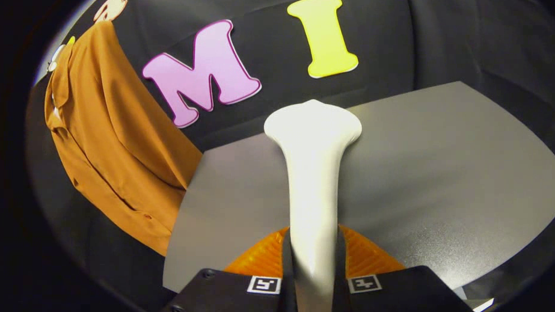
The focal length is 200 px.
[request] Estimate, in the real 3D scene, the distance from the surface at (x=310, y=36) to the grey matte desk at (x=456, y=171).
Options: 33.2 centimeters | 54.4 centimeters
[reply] 54.4 centimeters
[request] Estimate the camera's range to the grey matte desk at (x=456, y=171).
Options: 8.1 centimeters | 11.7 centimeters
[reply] 11.7 centimeters
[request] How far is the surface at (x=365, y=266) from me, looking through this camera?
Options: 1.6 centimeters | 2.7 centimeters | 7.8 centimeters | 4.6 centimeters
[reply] 7.8 centimeters
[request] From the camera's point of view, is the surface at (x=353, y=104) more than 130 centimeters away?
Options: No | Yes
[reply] No
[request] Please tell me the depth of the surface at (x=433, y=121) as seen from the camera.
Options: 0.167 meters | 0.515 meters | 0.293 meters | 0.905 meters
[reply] 0.167 meters
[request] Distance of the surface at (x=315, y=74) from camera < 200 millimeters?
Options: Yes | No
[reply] No
